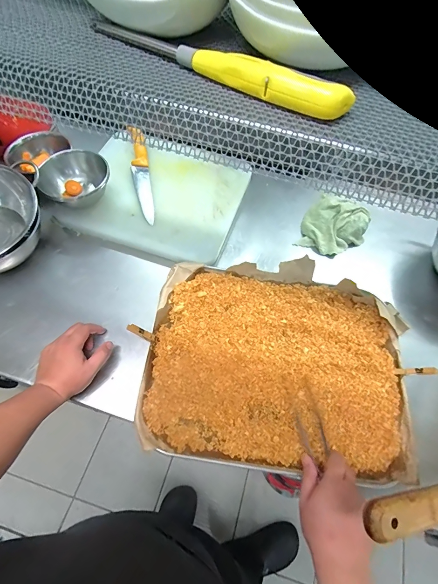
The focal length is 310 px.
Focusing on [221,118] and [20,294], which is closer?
[221,118]

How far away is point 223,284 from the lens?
669 millimetres

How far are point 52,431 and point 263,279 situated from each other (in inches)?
50.55

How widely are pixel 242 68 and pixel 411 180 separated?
0.172 metres

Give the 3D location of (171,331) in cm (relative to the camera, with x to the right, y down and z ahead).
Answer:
(-9.3, 7.8, 61.2)

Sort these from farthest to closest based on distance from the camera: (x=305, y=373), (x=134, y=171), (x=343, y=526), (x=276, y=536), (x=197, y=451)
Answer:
1. (x=276, y=536)
2. (x=134, y=171)
3. (x=305, y=373)
4. (x=197, y=451)
5. (x=343, y=526)

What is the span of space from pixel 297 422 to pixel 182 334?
10.36 inches

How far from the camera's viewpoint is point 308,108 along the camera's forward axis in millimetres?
261

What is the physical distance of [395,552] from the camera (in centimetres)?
127.0

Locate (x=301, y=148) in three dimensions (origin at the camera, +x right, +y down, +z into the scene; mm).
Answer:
(69, -121, 263)

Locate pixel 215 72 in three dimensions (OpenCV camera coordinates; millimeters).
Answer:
(-4, -198, 282)

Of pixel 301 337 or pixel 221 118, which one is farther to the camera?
pixel 301 337

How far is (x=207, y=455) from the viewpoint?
1.675 ft

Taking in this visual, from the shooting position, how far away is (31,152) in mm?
819

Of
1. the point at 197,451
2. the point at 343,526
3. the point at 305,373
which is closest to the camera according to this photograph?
the point at 343,526

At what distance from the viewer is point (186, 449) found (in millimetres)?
507

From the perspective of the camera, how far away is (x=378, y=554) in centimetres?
127.8

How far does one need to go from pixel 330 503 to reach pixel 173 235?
0.568m

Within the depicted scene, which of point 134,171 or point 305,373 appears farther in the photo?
point 134,171

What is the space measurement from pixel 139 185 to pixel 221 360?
0.489 meters

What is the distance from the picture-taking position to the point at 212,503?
1.291 metres

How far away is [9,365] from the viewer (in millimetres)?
589

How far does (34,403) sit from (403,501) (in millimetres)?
492
